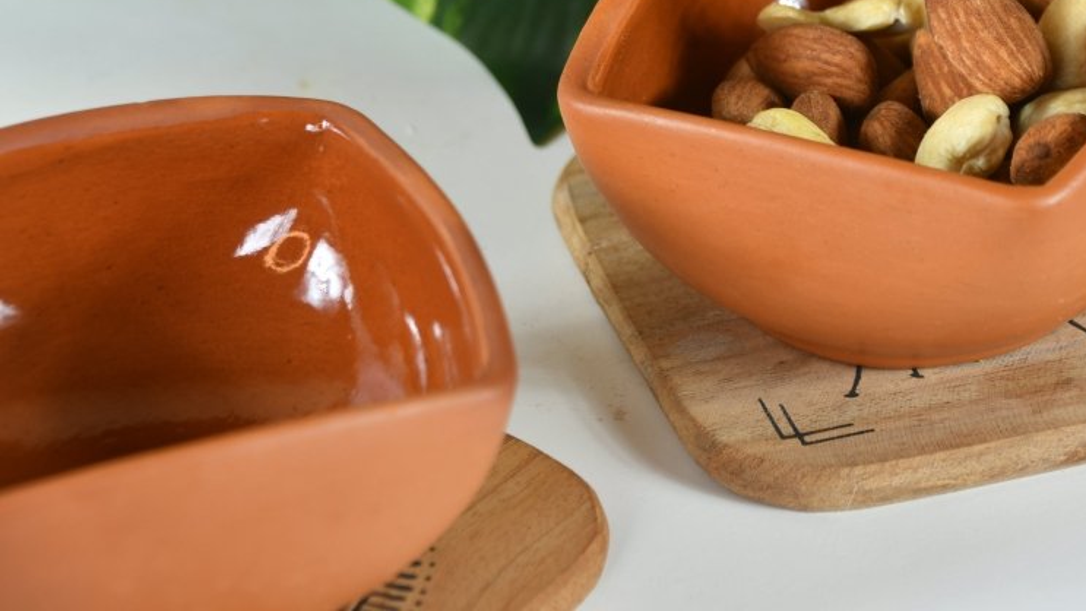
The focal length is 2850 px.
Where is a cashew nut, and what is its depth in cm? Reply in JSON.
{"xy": [839, 15], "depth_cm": 51.0}
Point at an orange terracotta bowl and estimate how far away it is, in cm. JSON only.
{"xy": [876, 208], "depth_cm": 43.6}
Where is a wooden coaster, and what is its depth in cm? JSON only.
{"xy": [982, 411], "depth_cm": 46.5}
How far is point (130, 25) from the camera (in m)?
0.58
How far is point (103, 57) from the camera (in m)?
0.57
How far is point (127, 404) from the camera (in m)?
0.45
